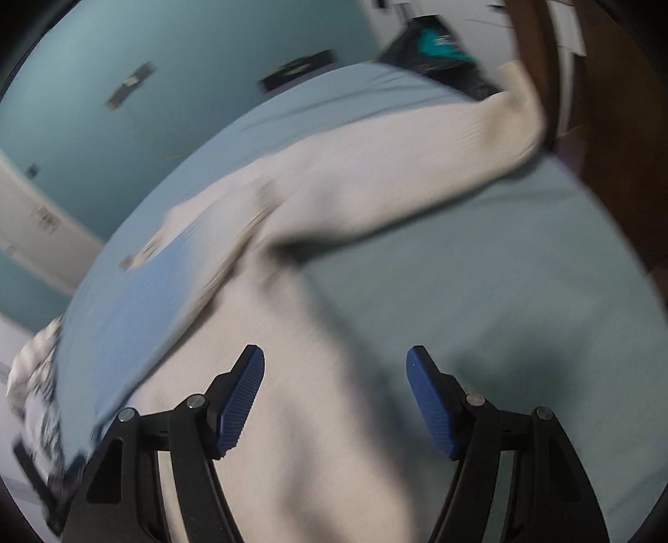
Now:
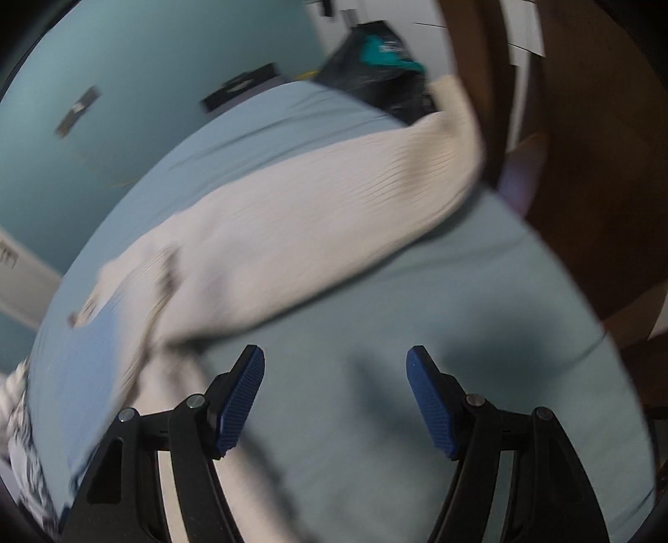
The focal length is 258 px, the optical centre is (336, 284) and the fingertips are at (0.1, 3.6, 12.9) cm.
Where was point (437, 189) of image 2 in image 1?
[510, 144]
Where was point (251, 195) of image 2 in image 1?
[349, 140]
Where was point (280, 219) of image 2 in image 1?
[382, 156]
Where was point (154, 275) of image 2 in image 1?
[246, 200]
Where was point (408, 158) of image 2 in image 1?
[485, 121]
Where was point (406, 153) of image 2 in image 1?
[483, 117]
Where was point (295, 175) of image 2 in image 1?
[389, 127]
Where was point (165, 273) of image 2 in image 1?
[260, 196]
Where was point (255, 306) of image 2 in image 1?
[367, 215]
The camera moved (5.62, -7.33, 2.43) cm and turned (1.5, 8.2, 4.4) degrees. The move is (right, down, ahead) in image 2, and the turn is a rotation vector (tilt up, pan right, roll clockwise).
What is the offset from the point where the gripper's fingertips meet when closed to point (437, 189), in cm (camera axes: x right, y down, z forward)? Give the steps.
In image 1: (510, 144)
Lens distortion: too large to triangulate
Estimated depth ≈ 19.0 cm
Right of the camera ≈ 8.3 cm
Down from the camera ≈ -7.9 cm
Offset = (right, down, depth) - fingertips = (8.3, -7.9, 19.0) - (0.1, 3.6, 12.9) = (8.2, -11.5, 6.1) cm
Between the fingers? no
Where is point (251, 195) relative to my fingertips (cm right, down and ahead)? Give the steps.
In image 1: (349, 140)
Lens distortion: too large to triangulate
Estimated depth ≈ 26.5 cm
Right of the camera ≈ -9.5 cm
Down from the camera ≈ -10.0 cm
Offset = (right, down, depth) - fingertips = (-9.5, -10.0, 26.5) - (0.1, 3.6, 12.9) = (-9.6, -13.6, 13.6) cm
Between the fingers? no
